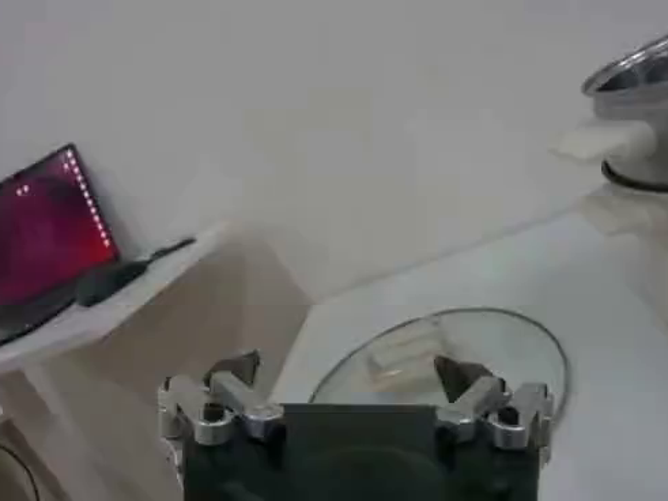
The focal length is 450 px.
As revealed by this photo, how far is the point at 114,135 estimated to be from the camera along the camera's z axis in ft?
2.79

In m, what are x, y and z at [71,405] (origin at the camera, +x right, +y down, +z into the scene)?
(-0.663, 0.390, 1.115)

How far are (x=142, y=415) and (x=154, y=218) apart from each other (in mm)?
501

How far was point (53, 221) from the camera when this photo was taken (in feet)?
3.02

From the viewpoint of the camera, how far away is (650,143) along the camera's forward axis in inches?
11.45

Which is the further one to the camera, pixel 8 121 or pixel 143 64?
pixel 8 121

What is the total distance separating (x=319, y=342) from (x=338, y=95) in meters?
0.39

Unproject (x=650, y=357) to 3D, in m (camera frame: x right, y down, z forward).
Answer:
(0.262, 0.088, 0.369)

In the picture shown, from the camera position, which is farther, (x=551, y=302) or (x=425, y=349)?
(x=551, y=302)

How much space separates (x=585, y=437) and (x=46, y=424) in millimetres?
1032

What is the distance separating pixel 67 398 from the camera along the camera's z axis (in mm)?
1112

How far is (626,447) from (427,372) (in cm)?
17.1

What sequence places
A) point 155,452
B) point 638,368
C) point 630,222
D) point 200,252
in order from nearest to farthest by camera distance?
1. point 630,222
2. point 638,368
3. point 200,252
4. point 155,452

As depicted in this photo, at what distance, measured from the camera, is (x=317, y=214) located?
793 millimetres

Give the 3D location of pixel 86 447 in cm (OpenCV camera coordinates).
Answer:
(-64.6, 51.2, 114.9)

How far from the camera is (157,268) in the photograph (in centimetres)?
67.4

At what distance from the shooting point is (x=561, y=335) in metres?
0.44

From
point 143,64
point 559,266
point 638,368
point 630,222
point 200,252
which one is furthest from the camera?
point 143,64

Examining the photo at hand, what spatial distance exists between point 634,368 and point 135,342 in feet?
3.08

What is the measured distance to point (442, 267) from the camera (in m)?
0.72

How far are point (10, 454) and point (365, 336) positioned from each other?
110.5cm

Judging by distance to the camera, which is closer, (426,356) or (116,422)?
(426,356)

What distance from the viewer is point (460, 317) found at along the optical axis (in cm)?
55.7
